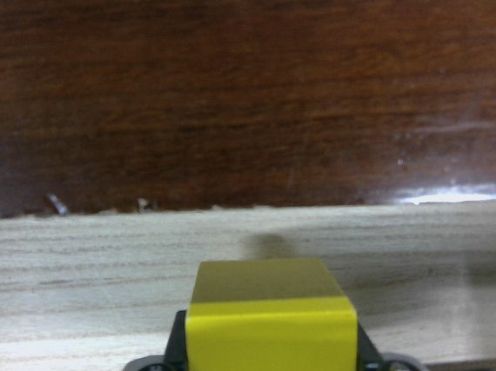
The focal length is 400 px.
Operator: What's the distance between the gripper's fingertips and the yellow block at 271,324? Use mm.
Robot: 43
